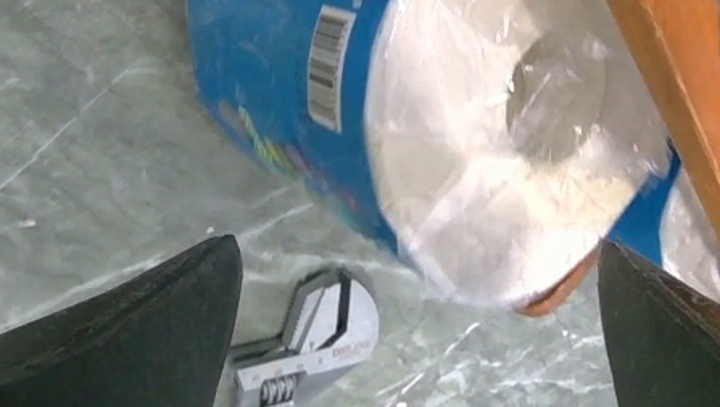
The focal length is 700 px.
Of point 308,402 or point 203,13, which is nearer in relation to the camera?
point 203,13

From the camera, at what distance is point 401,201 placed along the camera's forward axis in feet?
0.488

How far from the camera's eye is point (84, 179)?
0.814ft

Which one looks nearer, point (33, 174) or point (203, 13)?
point (203, 13)

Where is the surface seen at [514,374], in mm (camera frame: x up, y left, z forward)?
(-105, -96, 424)

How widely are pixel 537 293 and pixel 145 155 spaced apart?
0.147 m

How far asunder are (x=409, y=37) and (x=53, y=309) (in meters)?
0.188

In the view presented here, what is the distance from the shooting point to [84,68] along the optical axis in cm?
23.3

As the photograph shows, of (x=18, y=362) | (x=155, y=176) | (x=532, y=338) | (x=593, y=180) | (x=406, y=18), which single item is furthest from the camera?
(x=532, y=338)

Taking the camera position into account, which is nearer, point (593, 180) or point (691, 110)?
point (691, 110)

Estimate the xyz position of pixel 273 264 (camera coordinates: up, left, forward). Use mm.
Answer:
(-26, 35, 302)

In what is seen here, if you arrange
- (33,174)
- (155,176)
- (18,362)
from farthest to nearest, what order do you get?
(155,176)
(33,174)
(18,362)

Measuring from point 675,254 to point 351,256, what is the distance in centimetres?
14.5

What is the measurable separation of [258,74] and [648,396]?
0.380 ft

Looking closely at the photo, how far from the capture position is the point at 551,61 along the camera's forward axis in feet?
0.528

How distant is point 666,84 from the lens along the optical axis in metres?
0.133

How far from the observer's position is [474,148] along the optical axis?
0.503ft

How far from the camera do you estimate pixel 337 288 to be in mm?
306

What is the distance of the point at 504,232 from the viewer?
168 millimetres

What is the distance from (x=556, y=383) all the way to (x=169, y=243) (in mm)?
289

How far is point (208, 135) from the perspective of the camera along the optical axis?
0.263 meters

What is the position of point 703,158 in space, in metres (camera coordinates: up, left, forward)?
(0.010, -0.078, 0.149)

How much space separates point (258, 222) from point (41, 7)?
4.40 inches
